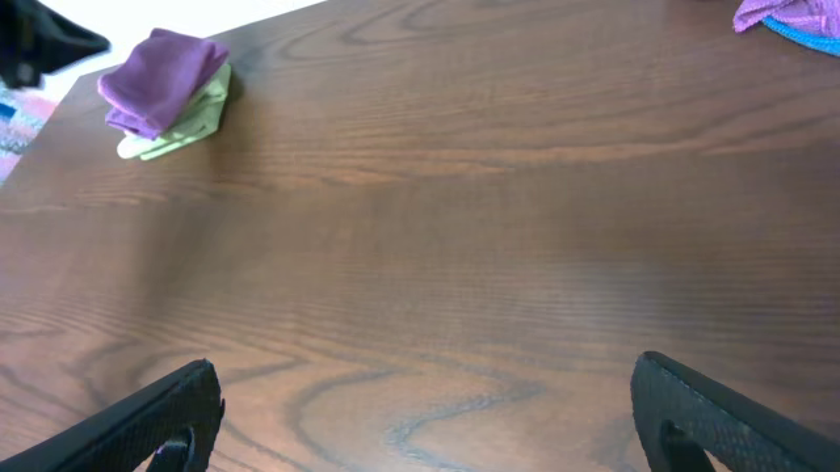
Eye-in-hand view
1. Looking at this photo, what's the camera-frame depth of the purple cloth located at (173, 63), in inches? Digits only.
21.7
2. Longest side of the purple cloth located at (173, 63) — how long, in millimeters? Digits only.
160
